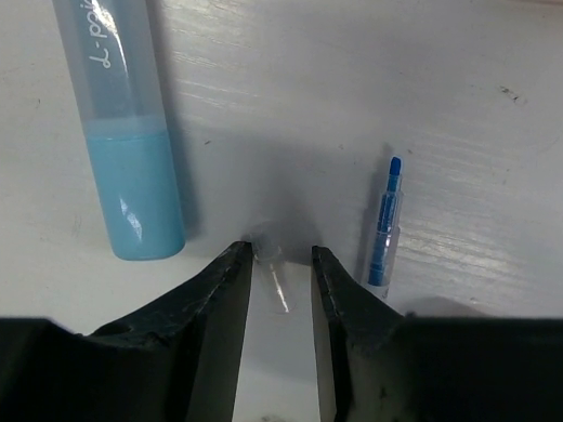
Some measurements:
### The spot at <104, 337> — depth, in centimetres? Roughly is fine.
7 cm

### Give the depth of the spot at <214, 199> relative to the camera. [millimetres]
144 mm

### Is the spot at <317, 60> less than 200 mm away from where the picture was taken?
Yep

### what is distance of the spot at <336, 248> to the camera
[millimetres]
150 mm

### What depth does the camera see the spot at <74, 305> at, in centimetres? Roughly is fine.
16 cm

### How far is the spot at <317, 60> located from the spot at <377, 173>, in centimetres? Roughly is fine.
4 cm

